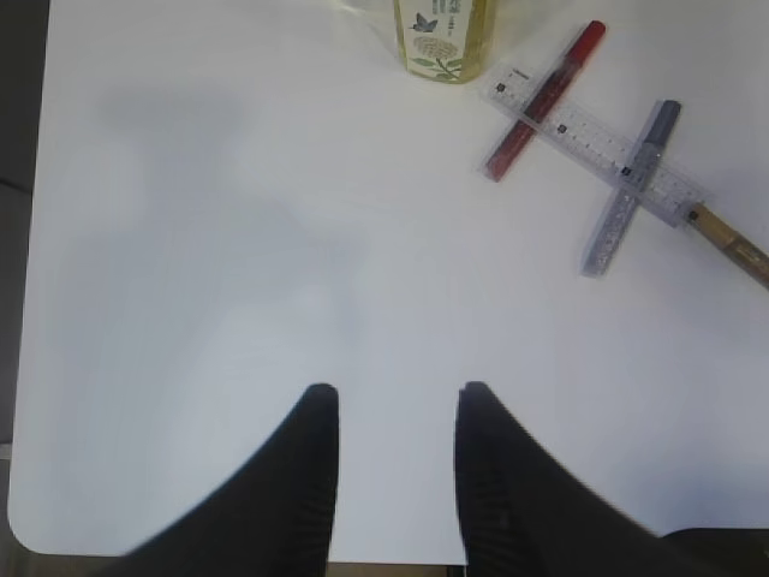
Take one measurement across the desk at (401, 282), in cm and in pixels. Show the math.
Physical size ≈ 49.6 cm
Edges: (27, 282), (755, 282)
Size in pixels = 755 - 27 = 728 px
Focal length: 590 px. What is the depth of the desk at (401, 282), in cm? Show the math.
Distance = focal length * physical size / size in pixels = 590 * 49.6 / 728 = 40.2 cm
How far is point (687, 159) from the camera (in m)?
0.40
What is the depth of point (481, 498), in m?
0.09
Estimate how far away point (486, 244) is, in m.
0.40
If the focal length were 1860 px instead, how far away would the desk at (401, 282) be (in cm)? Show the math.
Distance = focal length * physical size / size in pixels = 1860 * 49.6 / 728 = 126.7 cm
